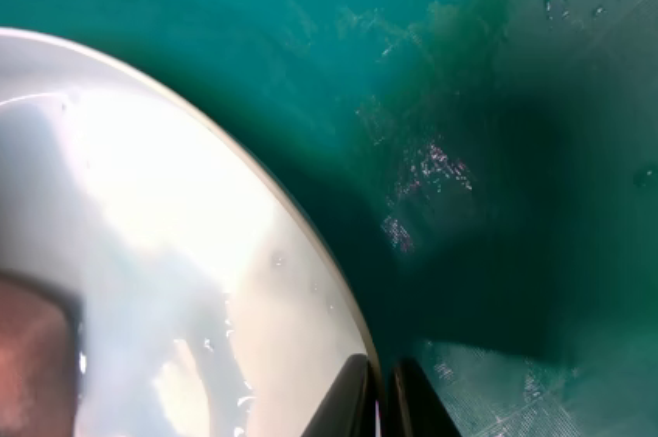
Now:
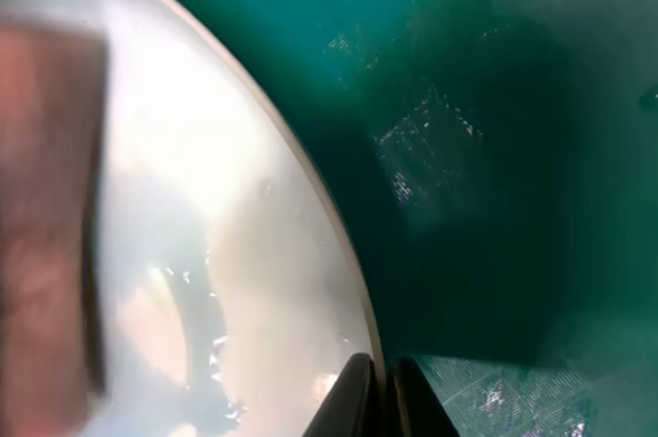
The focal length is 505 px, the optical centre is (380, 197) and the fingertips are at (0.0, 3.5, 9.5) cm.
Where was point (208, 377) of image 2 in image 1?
[231, 435]
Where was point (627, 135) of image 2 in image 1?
[621, 206]
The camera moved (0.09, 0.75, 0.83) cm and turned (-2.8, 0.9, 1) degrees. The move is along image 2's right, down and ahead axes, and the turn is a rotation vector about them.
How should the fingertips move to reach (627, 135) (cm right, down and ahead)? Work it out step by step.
Same point in image 1: (621, 206)
Lens distortion: small
With the camera's turn undone = (621, 206) rotated by (2.8, -0.9, -1) degrees = (611, 177)
Disparity in y = 177 - 135 = 42 px
Pixels from centre = 177 - 197 = -20 px
Depth = (focal length * move down - pixels from centre * move ahead) / disparity = (505 * 0.75 - (-20) * 0.83) / 42 = (378.75 - (-16.6)) / 42 = 395.35 / 42 = 9.4 cm
Right of the camera = (x - centre x) * depth / focal length = (627 - 380) * 9.4 / 505 = 4.6 cm
Down from the camera = (y - centre y) * depth / focal length = (135 - 197) * 9.4 / 505 = -1.2 cm
From the fingertips = (right, down, depth) - fingertips = (4.6, -1.2, 9.4) - (0.0, 3.5, 9.5) = (4.6, -4.7, -0.1) cm
Between the fingers? no
